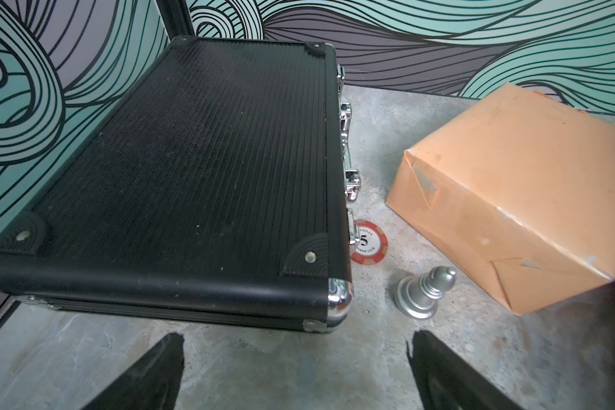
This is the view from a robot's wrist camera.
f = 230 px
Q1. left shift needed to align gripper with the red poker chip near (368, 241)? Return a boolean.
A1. false

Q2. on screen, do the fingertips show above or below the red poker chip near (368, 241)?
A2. below

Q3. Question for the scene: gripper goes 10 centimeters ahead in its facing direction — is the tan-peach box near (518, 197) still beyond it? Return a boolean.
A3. false

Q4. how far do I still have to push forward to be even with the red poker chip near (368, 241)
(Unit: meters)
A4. 0.101

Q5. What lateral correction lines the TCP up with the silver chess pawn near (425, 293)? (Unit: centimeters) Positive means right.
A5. 8.0

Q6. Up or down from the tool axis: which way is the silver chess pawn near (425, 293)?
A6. down

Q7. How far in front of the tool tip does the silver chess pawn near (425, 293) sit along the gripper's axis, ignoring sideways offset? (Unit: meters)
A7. 0.043

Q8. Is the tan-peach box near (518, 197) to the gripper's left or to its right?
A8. right

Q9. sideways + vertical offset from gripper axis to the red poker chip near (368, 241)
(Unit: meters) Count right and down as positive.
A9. (0.060, 0.025)

